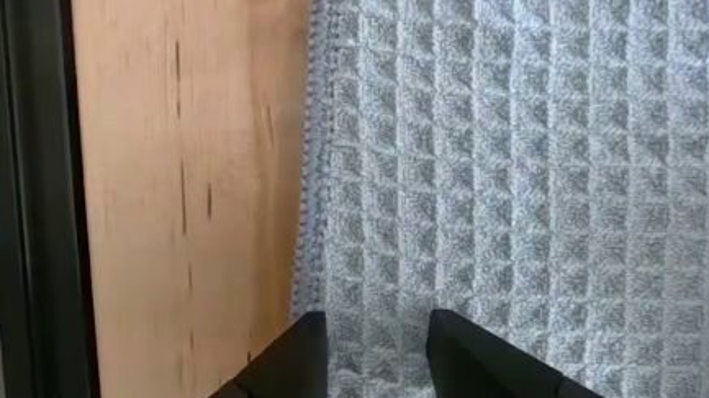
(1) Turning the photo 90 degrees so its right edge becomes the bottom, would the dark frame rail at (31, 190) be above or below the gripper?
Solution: Above.
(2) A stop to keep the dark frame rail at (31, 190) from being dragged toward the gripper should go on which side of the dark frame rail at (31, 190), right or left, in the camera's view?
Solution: Right.
